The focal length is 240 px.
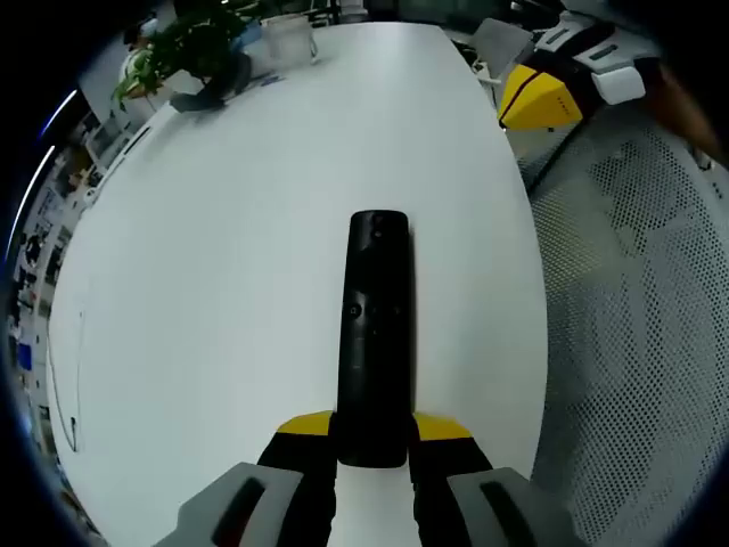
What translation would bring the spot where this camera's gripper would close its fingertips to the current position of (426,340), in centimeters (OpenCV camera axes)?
(3.3, -2.1, 1.9)

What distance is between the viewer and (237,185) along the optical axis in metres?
0.192

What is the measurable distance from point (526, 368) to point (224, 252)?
0.242m

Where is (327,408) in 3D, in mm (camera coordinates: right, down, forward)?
(-30, 71, 131)

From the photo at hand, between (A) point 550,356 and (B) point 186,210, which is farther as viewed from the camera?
(B) point 186,210

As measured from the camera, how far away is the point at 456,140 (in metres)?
0.201

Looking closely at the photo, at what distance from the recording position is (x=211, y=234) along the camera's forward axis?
175 mm

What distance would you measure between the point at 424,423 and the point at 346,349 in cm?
5.3

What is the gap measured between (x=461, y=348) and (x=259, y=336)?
132mm

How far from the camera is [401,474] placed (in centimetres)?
11.6

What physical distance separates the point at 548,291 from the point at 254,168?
28.4cm

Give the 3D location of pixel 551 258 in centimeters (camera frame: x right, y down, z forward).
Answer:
(13.1, -2.5, 14.6)

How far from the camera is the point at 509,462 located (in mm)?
112

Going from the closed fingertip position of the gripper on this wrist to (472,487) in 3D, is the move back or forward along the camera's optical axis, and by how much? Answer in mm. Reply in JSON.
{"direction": "back", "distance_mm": 76}

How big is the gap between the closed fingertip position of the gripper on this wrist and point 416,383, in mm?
28

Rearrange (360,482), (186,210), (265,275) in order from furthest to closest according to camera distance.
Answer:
(186,210) → (265,275) → (360,482)

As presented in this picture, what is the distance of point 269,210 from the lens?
7.05 inches

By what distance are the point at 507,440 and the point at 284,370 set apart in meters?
0.152

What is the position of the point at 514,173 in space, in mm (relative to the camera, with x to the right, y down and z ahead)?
(132, -113, 185)

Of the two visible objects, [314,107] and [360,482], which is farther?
[314,107]

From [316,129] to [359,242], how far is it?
17.9 centimetres

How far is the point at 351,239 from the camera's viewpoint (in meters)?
0.137

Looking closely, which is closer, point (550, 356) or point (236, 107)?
point (550, 356)

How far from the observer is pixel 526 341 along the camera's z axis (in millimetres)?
138

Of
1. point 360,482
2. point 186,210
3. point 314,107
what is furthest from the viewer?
point 314,107

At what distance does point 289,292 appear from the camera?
0.156 m

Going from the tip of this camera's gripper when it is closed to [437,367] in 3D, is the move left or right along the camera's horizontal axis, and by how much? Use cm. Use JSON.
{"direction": "right", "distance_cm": 3.9}
